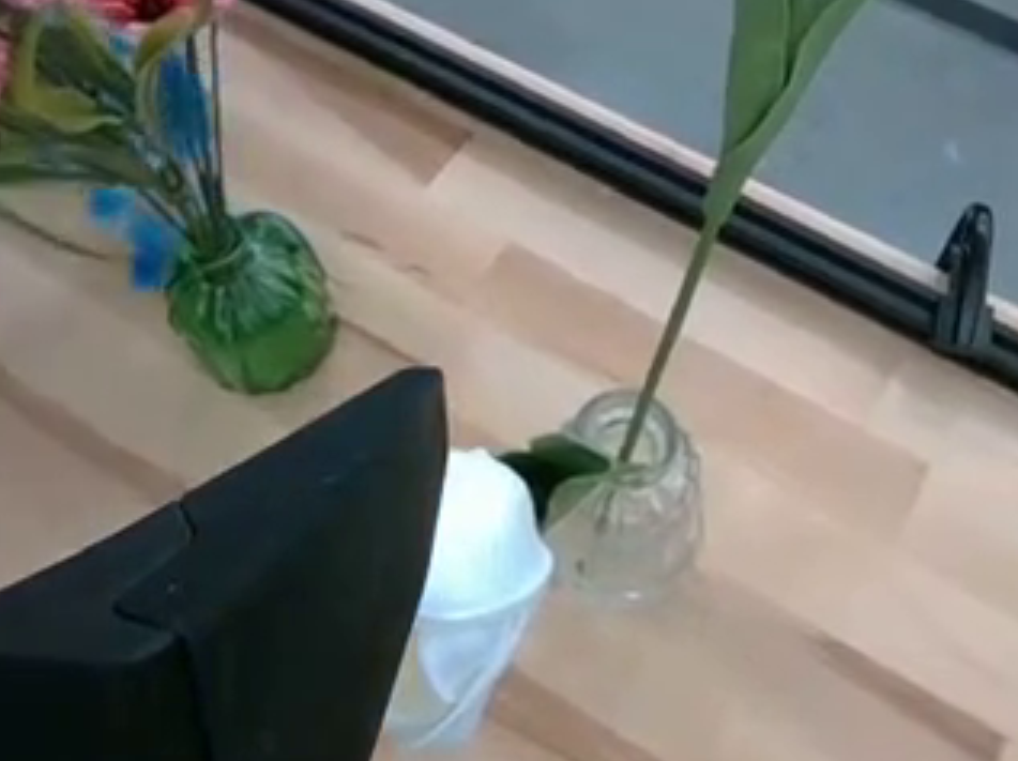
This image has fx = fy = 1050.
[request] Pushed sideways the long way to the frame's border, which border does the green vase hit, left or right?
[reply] Right.
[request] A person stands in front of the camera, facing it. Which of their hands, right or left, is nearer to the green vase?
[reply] Right.
